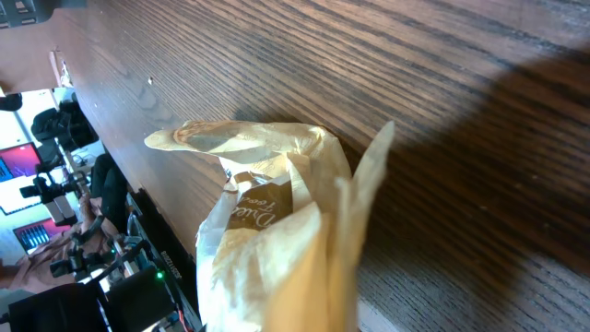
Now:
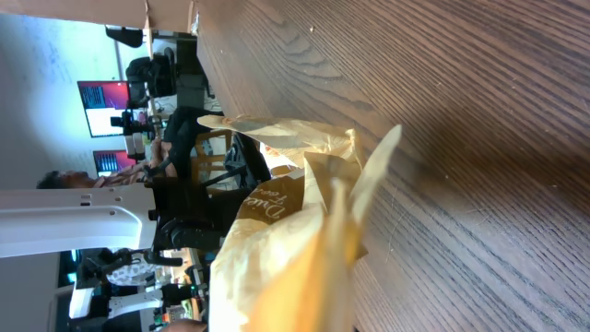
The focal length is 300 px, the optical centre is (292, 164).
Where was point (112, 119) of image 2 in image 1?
[23, 190]
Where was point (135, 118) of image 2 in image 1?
[52, 181]
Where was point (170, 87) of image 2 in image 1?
[89, 134]
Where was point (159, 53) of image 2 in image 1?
[67, 101]
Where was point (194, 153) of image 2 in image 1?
[130, 201]
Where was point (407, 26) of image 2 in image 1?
[225, 75]
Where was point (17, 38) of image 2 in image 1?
out of view
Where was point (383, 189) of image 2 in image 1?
hidden
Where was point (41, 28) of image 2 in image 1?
out of view
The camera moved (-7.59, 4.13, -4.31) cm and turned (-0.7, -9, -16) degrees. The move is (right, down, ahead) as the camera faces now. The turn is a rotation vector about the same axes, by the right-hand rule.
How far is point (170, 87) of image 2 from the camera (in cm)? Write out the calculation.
Match in image 1: (89, 134)
Lens distortion: small
Corrected for the turn = (89, 134) rotated by (0.7, 9, 16) degrees = (165, 89)
Parallax in x = 165 - 170 = -5 px, too small to triangulate
Estimated depth ≈ 370.3 cm
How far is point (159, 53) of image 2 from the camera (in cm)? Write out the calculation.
Match in image 1: (67, 101)
Lens distortion: small
Corrected for the turn = (67, 101) rotated by (0.7, 9, 16) degrees = (155, 55)
Parallax in x = 155 - 159 = -4 px, too small to triangulate
Estimated depth ≈ 372.2 cm
